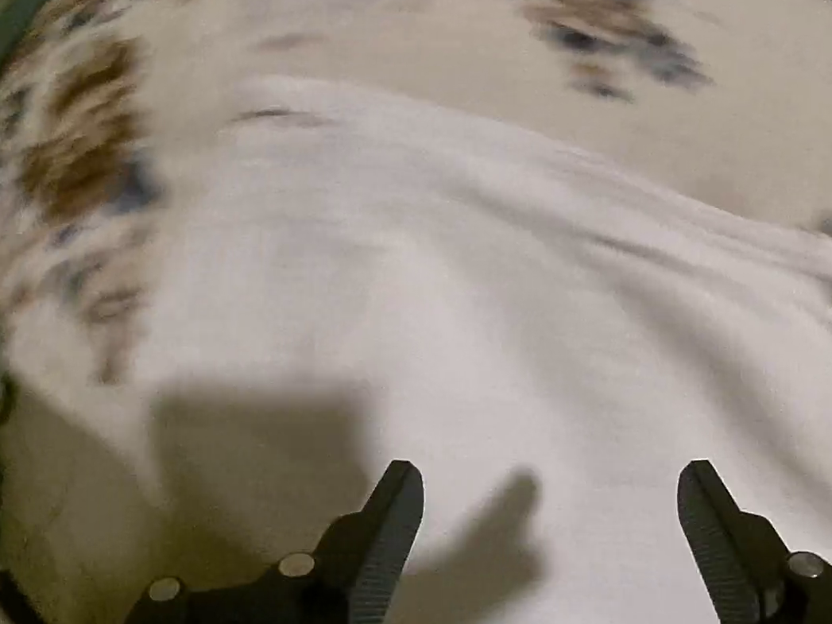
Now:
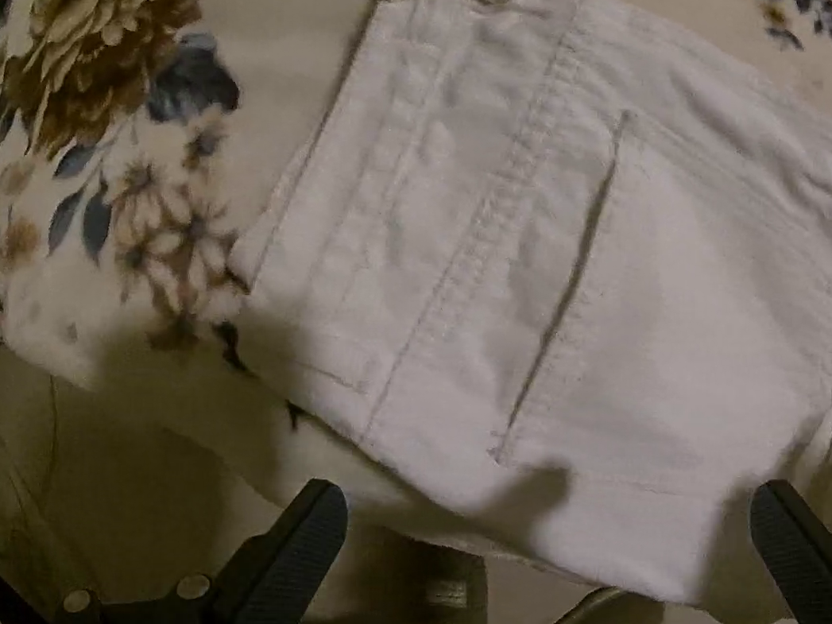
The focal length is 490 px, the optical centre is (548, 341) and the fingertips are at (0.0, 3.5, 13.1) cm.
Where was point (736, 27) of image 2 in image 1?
[548, 94]
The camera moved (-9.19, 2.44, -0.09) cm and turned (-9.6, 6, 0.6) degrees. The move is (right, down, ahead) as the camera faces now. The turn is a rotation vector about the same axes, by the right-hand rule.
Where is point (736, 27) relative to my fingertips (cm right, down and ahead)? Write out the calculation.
Match in image 1: (548, 94)
Lens distortion: too large to triangulate
Estimated depth ≈ 18.4 cm
Right of the camera ≈ 8.9 cm
Down from the camera ≈ -14.8 cm
From the fingertips = (right, down, depth) − fingertips = (8.9, -14.8, 18.4) − (0.0, 3.5, 13.1) = (8.9, -18.3, 5.3) cm
Between the fingers? no
